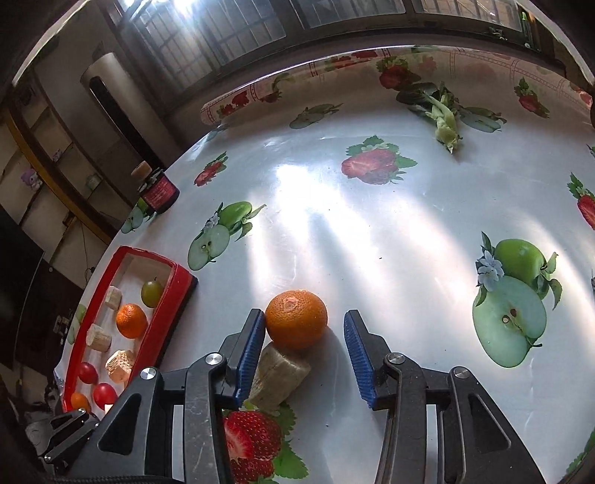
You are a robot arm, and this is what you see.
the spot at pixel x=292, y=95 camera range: 0.364 m.
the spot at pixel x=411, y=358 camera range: 0.106 m.
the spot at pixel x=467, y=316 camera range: 0.105 m.
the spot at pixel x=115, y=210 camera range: 1.461 m.
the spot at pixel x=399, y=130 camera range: 0.227 m.
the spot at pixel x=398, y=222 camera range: 0.158 m.
